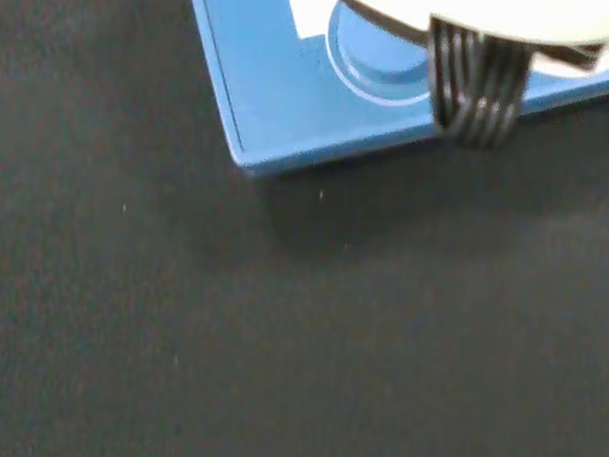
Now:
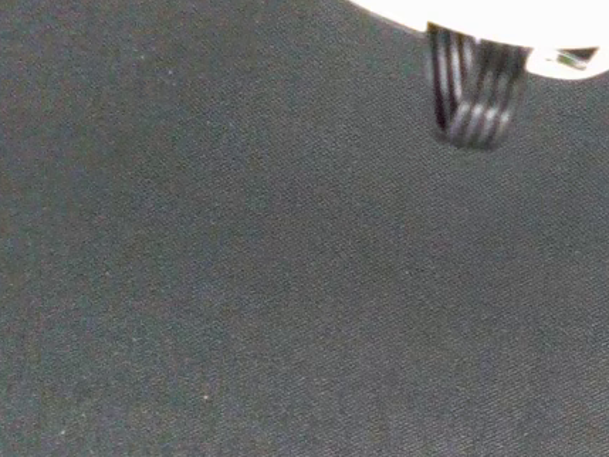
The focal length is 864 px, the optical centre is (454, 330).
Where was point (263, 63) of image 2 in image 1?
[240, 343]
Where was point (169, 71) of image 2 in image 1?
[168, 354]
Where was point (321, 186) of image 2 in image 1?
[284, 431]
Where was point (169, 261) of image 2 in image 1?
out of view
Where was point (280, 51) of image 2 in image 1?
[253, 334]
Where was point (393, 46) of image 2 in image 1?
[339, 323]
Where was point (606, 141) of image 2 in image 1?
[505, 380]
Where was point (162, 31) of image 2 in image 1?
[164, 327]
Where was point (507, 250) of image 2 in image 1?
out of view
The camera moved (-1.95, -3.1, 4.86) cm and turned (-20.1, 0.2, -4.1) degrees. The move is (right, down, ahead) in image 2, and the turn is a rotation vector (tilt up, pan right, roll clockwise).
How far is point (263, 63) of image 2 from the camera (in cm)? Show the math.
Same point in image 1: (240, 343)
Lens distortion: small
With the camera's turn undone = (240, 343) rotated by (20.1, -0.2, 4.1) degrees = (234, 12)
Disparity in y = 12 − 63 = -51 px
Pixels from centre = 12 − 330 = -318 px
Depth = (focal length × move down − pixels from centre × move ahead) ÷ disparity = (864 × (-3.1) − (-318) × 4.86) ÷ (-51) = (-2678.4 − (-1545.48)) ÷ (-51) = -1132.92 ÷ (-51) = 22.2 cm
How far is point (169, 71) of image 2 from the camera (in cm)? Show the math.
Same point in image 1: (168, 354)
Lens distortion: small
With the camera's turn undone = (168, 354) rotated by (20.1, -0.2, 4.1) degrees = (158, 18)
Disparity in y = 18 − 71 = -53 px
Pixels from centre = 18 − 330 = -312 px
Depth = (focal length × move down − pixels from centre × move ahead) ÷ disparity = (864 × (-3.1) − (-312) × 4.86) ÷ (-53) = (-2678.4 − (-1516.32)) ÷ (-53) = -1162.08 ÷ (-53) = 21.9 cm
